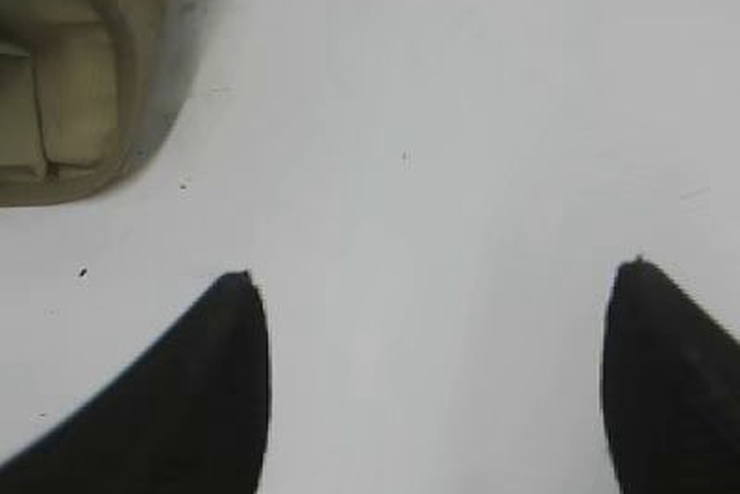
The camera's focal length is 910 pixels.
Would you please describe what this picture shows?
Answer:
The picture shows a mostly bare white surface with a few small dark specks, the two dark fingers of a gripper at the bottom, and part of a khaki object in the top left corner.
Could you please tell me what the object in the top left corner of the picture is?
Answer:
It is a khaki or olive-tan object with a rounded edge and what look like folds or compartments inside, only partly in view.
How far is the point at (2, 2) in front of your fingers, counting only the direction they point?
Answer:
252 millimeters
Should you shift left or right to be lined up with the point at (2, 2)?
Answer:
Left
